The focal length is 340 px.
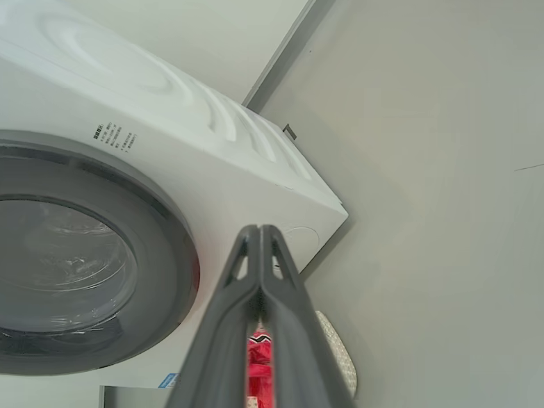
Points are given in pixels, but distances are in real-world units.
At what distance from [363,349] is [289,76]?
34.56 inches

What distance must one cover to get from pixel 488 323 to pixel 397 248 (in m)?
0.182

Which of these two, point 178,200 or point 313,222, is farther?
point 313,222

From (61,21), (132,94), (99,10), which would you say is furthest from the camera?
(99,10)

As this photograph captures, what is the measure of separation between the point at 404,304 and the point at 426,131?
1.032ft

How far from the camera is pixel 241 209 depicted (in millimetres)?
535

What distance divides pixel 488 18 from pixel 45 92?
2.346ft

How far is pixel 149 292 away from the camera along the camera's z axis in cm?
54.4

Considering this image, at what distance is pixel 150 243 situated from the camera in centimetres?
48.6

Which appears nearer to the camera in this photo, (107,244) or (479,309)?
(479,309)

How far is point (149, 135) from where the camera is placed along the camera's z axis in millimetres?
437

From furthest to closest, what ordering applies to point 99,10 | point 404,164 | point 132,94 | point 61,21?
point 99,10
point 404,164
point 61,21
point 132,94

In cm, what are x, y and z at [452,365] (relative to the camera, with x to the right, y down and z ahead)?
(23.3, 20.8, 43.9)

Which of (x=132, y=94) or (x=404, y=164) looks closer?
(x=132, y=94)

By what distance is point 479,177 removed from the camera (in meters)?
0.527

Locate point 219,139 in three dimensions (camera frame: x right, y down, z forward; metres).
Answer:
(-0.079, -0.096, 0.512)

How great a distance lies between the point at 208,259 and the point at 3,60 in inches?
14.79

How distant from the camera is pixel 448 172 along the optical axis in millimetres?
571

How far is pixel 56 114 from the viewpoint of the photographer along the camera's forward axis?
1.300 ft

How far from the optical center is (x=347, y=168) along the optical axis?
0.776m

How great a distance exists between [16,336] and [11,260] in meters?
0.155

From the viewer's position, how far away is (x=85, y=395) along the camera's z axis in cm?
119.9

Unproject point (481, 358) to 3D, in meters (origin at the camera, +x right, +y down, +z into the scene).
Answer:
(0.256, 0.190, 0.417)
